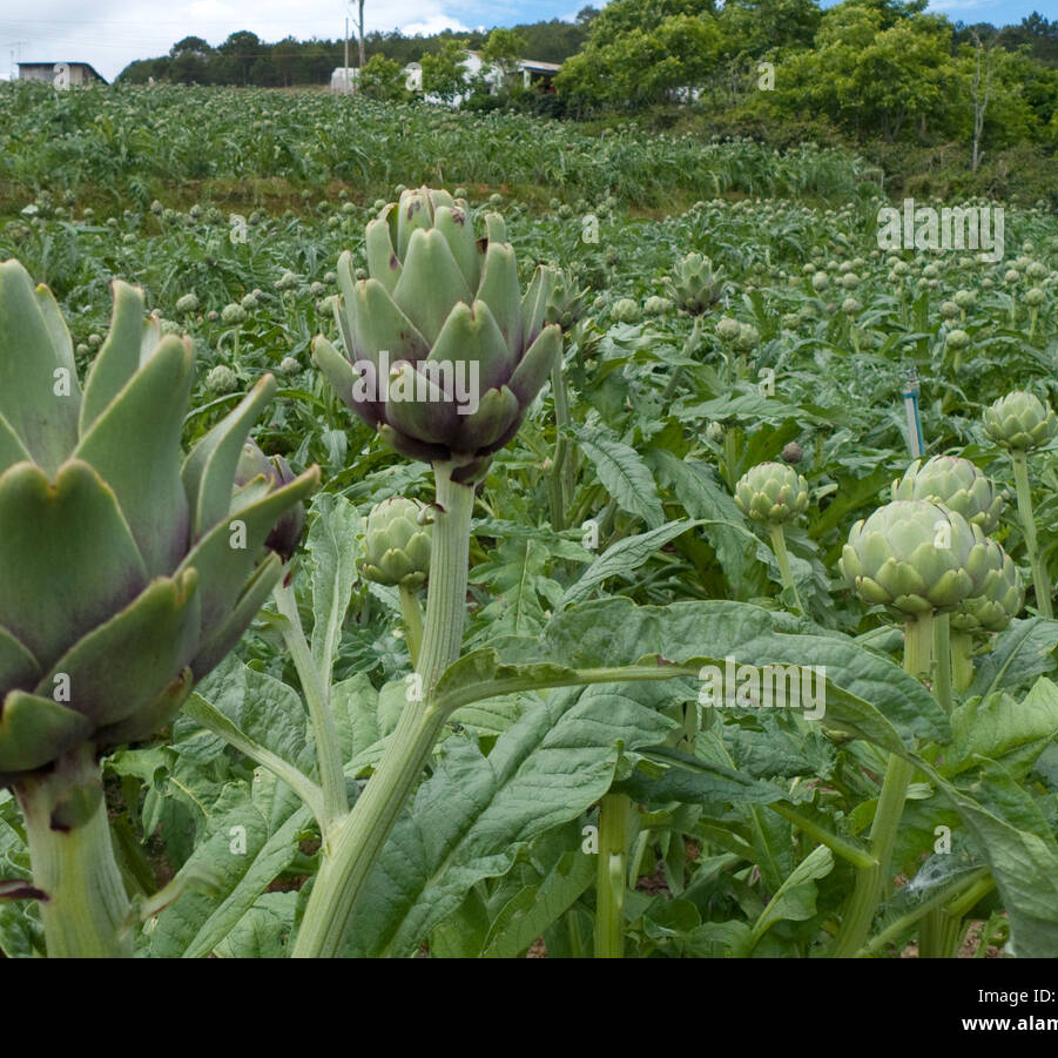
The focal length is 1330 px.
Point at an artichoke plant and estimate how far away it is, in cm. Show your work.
Location: (439, 335)
Opposite edges: (420, 188), (460, 480)
Apparent span = √((460 − 420)² + (480 − 188)²) = 295 px
Real span ≈ 12.4 cm
Distance = focal length × real span ÷ apparent span = 1330 × 12.4 ÷ 295 = 55.9 cm
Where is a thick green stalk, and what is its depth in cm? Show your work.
Location: (409, 732)
Opposite edges: (322, 956), (472, 489)
Apparent span = √((472 − 322)² + (956 − 489)²) = 490 px
Real span ≈ 19.7 cm
Distance = focal length × real span ÷ apparent span = 1330 × 19.7 ÷ 490 = 53.5 cm
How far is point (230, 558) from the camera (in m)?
0.51
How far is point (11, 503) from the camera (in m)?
0.50
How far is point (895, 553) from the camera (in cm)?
59.9
